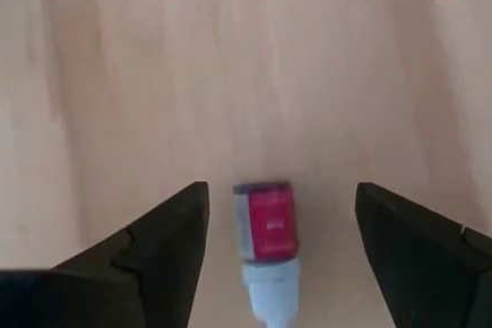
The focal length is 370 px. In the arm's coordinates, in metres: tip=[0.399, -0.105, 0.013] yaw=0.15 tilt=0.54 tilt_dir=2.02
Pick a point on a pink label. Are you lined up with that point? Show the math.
Pink label: at (266, 231)
Going straight down, the gripper lands at: (287, 201)
Gap right in the image: about -0.006 m
Gap up in the image: about -0.009 m
Image right, in the arm's axes = (cos(yaw), sin(yaw)) = (cos(0.15), sin(0.15)) = (0.989, 0.149)
Image up, in the arm's axes = (-sin(yaw), cos(yaw)) = (-0.149, 0.989)
Move = gap right * image right + gap up * image up = -0.006 * (0.989, 0.149) + (-0.009) * (-0.149, 0.989) = (-0.005, -0.010) m
Goal = tip + move = (0.399, -0.105) + (-0.005, -0.010) = (0.394, -0.115) m
Length of the move = sqrt((-0.005)^2 + (-0.010)^2) = 0.011 m
Lined up (within 0.02 m)? 0.011 < 0.02, so yes
